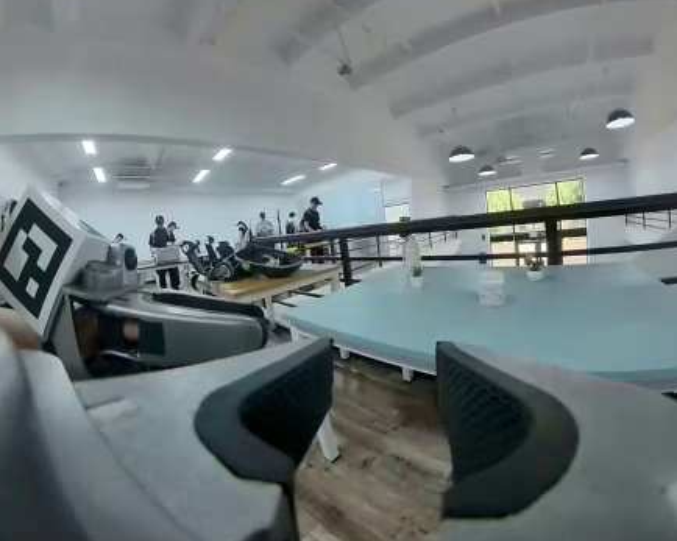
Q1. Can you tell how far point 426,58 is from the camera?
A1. Approximately 2.83 meters.

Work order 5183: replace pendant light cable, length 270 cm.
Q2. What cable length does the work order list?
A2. The work order lists a cable length of 270 cm.

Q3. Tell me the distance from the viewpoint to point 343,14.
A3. Approximately 1.85 meters.

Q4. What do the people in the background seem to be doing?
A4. Standing and working at tables

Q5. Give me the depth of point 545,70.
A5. Approximately 2.30 meters.

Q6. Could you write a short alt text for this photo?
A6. A gripper's view of a pale blue table in a bright white room, with people standing near work tables in the background.

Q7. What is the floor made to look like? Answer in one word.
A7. Wood

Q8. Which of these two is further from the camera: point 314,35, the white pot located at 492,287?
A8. Point 314,35.

